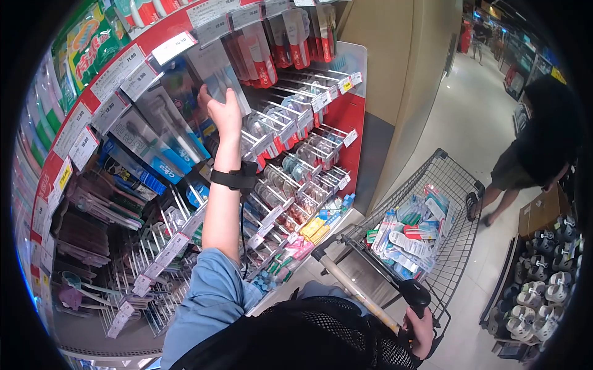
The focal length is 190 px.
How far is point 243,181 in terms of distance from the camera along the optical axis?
0.342 meters

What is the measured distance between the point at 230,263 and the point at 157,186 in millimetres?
258

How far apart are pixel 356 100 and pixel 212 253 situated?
0.681 m

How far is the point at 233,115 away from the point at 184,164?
174 millimetres

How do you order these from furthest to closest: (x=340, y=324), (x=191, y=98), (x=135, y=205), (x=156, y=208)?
(x=156, y=208) → (x=135, y=205) → (x=191, y=98) → (x=340, y=324)

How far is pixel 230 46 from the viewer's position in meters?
0.346

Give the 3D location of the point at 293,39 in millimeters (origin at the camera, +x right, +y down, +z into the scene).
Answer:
(-21, -419, 400)

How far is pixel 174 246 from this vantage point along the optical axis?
1.232ft

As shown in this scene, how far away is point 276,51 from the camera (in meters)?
0.468

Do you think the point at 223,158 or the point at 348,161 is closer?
the point at 223,158

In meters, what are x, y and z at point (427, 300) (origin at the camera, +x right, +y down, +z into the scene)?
(0.292, 0.253, 0.308)

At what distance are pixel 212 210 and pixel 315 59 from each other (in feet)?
1.796

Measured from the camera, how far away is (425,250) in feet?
2.323

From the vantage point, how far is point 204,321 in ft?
0.506

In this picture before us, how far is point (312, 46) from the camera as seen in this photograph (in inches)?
18.41

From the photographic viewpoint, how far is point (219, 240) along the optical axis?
314 mm

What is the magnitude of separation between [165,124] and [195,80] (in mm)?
106

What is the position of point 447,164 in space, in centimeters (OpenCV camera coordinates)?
(80.1, -14.3, 79.6)

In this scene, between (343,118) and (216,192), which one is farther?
(343,118)

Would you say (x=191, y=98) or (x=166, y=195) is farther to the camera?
(x=166, y=195)

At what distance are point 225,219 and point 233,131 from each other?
158 millimetres

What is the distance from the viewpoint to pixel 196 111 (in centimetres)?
33.2

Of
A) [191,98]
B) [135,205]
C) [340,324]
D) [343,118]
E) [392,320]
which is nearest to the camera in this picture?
[340,324]
